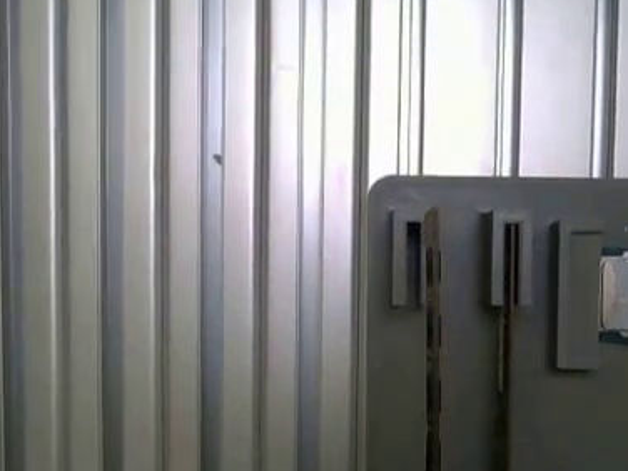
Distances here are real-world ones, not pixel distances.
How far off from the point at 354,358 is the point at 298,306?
0.101 feet

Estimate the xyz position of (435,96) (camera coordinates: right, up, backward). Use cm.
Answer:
(4.8, 5.5, -26.4)

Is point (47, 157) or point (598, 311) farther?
point (47, 157)

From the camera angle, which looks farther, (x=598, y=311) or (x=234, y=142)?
(x=234, y=142)

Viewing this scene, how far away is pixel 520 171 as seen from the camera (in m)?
0.259

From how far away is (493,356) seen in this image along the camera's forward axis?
0.831ft

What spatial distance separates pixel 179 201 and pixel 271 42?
0.236ft

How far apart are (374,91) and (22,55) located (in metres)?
0.138

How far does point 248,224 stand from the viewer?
267mm

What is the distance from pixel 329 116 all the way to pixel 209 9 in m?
0.063

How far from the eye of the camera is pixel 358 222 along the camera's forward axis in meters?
0.264

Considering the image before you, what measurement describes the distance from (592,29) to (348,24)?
3.83 inches

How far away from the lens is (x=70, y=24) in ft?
0.900

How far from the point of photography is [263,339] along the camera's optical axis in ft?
0.869

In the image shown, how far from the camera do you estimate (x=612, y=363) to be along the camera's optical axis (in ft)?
0.821

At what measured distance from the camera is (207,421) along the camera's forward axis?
26.6 cm

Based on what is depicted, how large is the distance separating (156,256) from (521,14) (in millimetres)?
174

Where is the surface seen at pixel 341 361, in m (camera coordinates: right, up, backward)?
(0.011, -0.051, -0.262)

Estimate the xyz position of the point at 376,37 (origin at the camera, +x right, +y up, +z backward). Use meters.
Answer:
(0.025, 0.078, -0.266)

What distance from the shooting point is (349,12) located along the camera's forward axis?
0.878 ft
